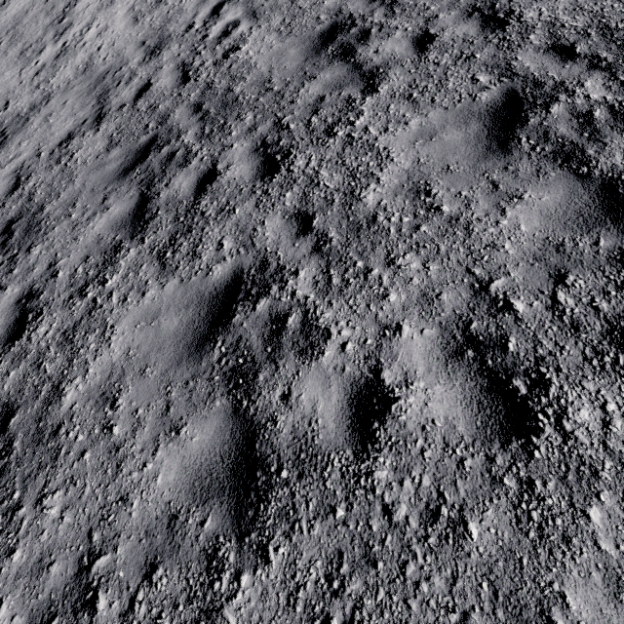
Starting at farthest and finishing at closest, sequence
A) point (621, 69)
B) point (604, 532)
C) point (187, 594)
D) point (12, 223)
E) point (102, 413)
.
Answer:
point (12, 223) → point (621, 69) → point (102, 413) → point (187, 594) → point (604, 532)

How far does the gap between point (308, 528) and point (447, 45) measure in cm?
658

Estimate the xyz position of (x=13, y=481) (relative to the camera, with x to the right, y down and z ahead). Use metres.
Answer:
(-3.01, 1.70, 3.14)

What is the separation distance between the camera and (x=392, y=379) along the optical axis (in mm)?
2664

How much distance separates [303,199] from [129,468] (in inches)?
137

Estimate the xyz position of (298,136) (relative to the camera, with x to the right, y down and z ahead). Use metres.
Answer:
(-0.20, -2.61, 4.66)

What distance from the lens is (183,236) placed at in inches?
169

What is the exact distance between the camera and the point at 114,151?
6039 mm

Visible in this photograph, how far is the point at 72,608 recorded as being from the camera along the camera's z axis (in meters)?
2.44

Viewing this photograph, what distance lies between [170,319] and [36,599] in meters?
2.58

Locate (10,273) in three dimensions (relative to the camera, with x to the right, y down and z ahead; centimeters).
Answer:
(-479, -61, 495)

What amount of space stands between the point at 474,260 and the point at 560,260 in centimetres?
69

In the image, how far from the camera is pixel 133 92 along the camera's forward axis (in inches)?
273

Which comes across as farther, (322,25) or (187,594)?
(322,25)

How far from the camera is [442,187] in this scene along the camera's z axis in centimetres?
354

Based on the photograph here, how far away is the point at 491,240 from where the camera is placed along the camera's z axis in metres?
3.06

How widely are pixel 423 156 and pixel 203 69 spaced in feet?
18.4

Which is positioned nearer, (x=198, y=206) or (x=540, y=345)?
(x=540, y=345)

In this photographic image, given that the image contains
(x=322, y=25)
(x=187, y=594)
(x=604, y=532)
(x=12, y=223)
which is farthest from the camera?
(x=322, y=25)

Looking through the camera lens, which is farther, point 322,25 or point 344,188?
point 322,25

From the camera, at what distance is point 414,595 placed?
1984mm

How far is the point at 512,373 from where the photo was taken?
245cm

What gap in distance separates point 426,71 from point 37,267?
661 centimetres
